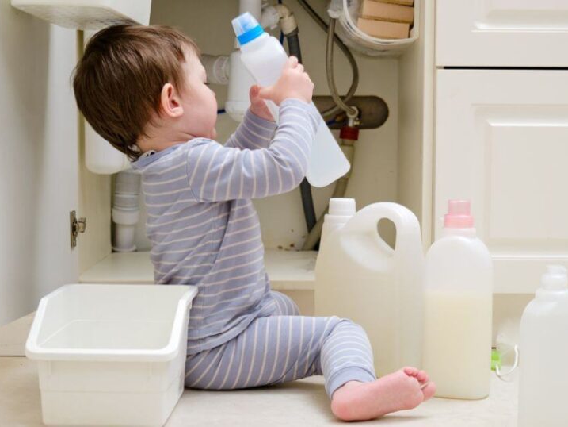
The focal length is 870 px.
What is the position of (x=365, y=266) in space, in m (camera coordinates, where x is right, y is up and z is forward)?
(0.12, -0.08, 1.28)

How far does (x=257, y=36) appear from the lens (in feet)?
3.99

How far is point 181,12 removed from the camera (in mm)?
1962

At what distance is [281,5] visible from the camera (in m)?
1.80

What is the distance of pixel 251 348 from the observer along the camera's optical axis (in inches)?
47.1

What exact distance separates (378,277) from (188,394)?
0.32 meters

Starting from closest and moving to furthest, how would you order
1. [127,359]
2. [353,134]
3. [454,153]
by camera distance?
[127,359] < [454,153] < [353,134]

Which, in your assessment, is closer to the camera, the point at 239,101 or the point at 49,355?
the point at 49,355

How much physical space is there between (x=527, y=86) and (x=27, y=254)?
0.84 metres

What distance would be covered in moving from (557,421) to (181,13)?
1.30 metres

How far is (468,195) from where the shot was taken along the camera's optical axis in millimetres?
1458

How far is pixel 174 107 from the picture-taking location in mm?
1213

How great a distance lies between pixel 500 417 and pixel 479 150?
20.2 inches

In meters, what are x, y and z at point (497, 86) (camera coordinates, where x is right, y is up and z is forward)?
(0.36, 0.21, 1.44)

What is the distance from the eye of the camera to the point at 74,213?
4.93 feet

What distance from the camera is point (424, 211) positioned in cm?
150

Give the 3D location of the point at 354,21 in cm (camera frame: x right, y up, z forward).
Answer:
(13, 35, 159)

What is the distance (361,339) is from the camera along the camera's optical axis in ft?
3.83

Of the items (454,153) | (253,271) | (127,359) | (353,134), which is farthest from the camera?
(353,134)

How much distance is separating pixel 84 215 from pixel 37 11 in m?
0.51

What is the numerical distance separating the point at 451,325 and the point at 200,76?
50 centimetres

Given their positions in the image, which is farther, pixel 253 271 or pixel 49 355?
pixel 253 271

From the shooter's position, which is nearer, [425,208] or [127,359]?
[127,359]
